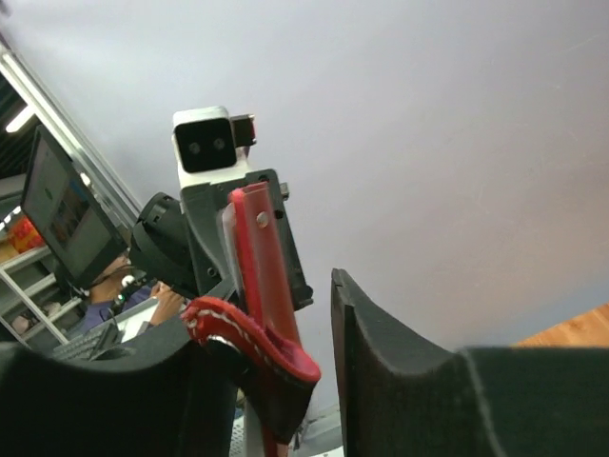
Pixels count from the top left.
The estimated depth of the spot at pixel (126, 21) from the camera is 63.5 cm.
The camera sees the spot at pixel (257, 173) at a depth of 29.0 cm.
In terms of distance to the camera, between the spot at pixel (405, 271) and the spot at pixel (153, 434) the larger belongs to the spot at pixel (405, 271).
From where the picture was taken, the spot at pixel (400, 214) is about 66.2 cm away.
